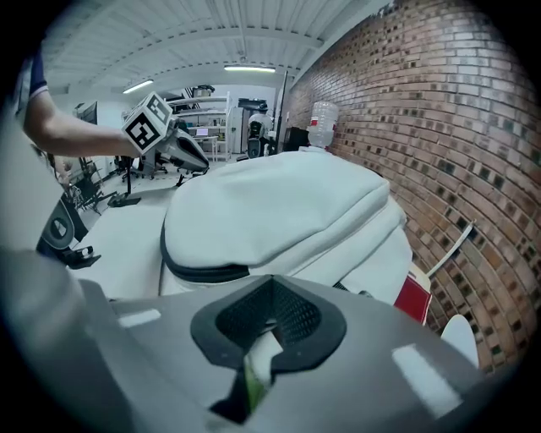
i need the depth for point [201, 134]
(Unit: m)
About 2.851m

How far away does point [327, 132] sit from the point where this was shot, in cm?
About 104.4cm

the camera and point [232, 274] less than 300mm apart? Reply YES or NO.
YES

